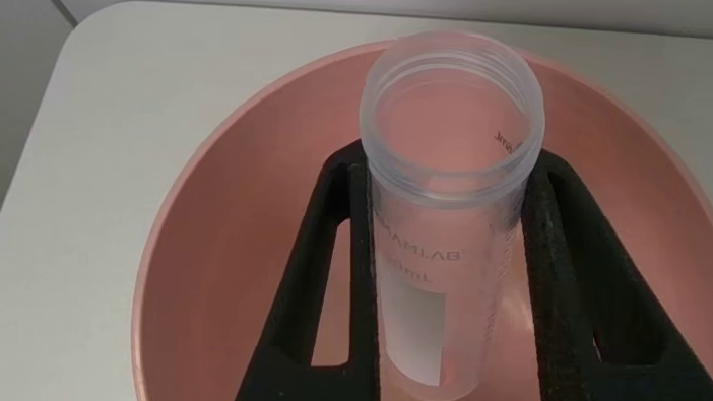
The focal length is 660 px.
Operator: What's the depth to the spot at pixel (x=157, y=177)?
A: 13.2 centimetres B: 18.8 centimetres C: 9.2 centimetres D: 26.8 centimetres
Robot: D
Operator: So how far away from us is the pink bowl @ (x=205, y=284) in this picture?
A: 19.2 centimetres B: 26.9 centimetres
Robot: A
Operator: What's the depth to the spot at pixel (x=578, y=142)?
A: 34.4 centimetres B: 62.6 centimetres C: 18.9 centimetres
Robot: C
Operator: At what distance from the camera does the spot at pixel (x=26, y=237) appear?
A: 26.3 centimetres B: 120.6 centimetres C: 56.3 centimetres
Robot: A
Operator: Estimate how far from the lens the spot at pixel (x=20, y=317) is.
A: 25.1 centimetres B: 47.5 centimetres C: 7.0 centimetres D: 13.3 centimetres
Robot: A
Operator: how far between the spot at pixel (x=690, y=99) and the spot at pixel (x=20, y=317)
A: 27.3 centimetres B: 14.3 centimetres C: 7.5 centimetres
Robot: A
